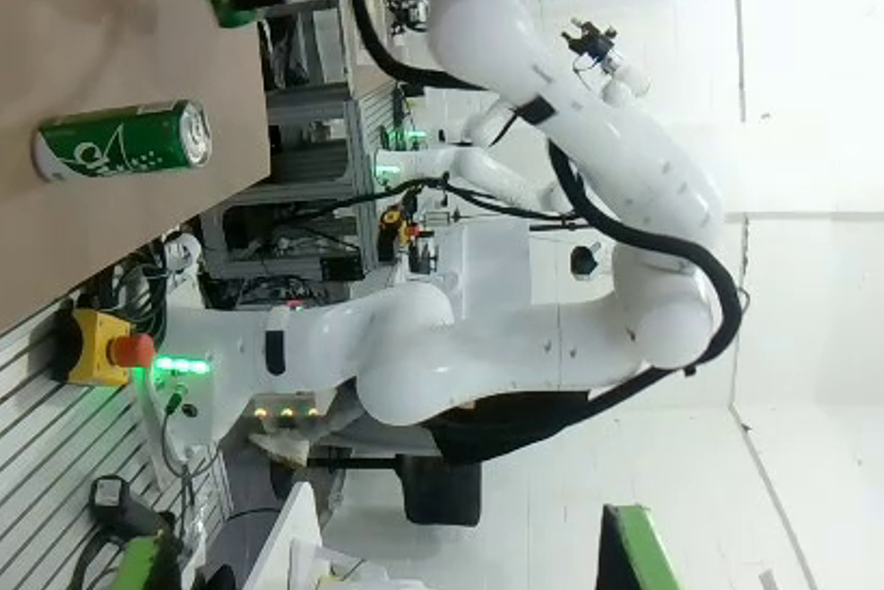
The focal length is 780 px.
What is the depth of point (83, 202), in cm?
64.5
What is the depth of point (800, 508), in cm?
340.3
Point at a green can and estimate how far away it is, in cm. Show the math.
Position in the image: (124, 141)
Endpoints: (117, 109), (125, 174)
Size in pixels = √((125 − 117)² + (174 − 109)²) = 65 px
True size ≈ 4.9 cm
Depth = focal length × true size ÷ size in pixels = 780 × 4.9 ÷ 65 = 58.8 cm
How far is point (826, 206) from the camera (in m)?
3.856
